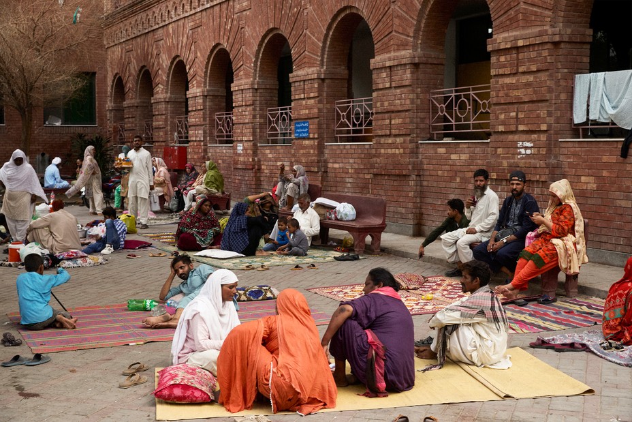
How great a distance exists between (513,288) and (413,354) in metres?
3.20

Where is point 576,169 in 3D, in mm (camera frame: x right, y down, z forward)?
(3464, -552, 10227)

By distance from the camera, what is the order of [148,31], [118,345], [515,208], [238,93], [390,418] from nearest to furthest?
[390,418] → [118,345] → [515,208] → [238,93] → [148,31]

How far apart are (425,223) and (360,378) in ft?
26.5

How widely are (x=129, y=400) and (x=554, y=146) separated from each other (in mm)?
7175

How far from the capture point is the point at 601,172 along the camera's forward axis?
988cm

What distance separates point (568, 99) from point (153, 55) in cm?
1771

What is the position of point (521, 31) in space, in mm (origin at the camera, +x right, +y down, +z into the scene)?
(2882, -2524, 10797)

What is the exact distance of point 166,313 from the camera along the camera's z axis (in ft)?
25.2

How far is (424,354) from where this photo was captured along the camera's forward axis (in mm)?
6324

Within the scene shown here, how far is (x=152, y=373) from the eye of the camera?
6074mm

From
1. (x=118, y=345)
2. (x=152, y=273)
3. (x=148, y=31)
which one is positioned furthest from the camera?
(x=148, y=31)

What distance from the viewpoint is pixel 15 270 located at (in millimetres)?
11273

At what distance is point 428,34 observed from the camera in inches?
513

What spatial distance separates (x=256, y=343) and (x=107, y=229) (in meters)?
8.21

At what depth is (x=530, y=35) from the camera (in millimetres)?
10625

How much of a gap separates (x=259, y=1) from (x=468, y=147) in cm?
829

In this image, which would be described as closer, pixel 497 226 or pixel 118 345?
pixel 118 345

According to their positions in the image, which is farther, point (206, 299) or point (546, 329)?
point (546, 329)

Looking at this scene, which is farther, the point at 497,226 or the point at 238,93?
the point at 238,93

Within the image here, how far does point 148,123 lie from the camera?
2767 cm

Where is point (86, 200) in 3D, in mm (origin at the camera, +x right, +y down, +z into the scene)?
(-6434, -305, 21531)

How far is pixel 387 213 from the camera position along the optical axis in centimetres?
1399
